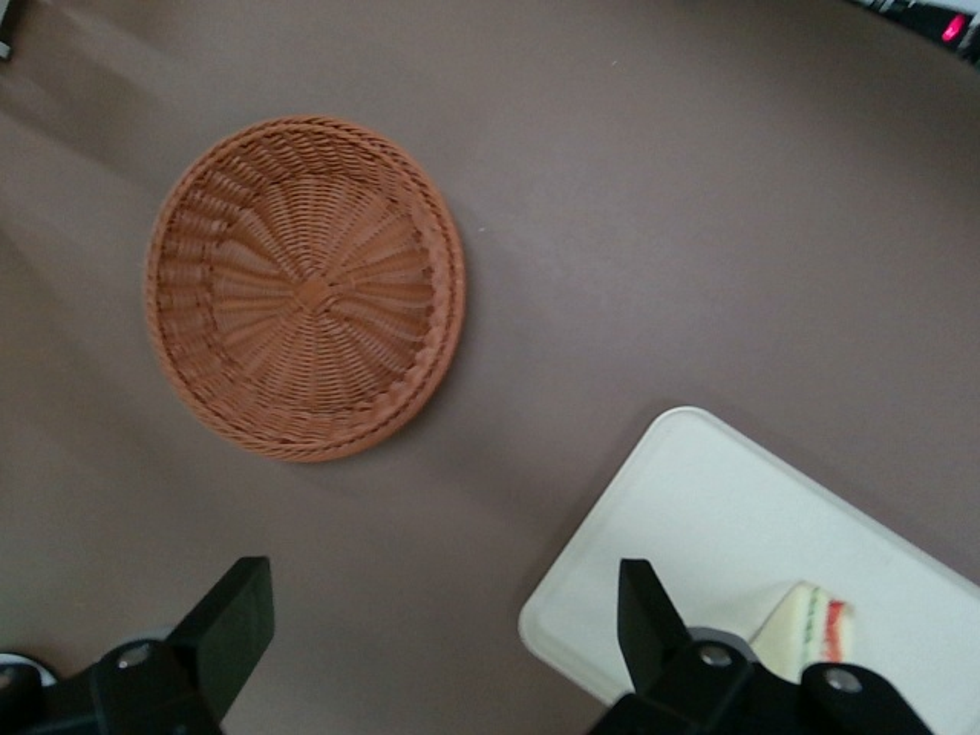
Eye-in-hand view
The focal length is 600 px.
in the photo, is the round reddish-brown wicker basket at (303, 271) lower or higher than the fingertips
The round reddish-brown wicker basket at (303, 271) is higher in the photo.

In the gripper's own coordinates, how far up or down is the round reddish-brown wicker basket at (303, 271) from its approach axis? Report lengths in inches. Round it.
The gripper should go 3 inches up.

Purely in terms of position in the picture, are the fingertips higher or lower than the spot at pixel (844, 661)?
The fingertips are higher in the picture.

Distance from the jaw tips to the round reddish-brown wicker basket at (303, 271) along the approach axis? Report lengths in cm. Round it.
I'd say 41 centimetres.

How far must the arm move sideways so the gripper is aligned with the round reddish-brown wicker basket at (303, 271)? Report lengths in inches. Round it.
Something like 6 inches to the left.

